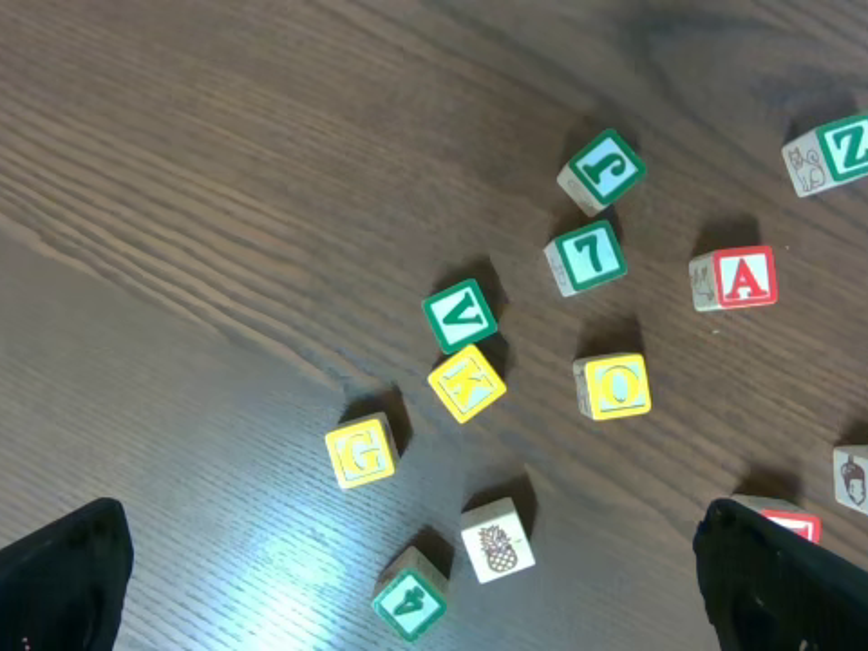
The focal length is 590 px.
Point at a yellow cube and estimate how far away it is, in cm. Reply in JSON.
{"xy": [469, 387], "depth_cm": 29.9}
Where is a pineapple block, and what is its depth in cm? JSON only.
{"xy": [494, 534], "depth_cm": 29.7}
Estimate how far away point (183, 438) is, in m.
0.339
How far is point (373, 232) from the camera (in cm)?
33.5
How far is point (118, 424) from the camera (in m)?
0.342
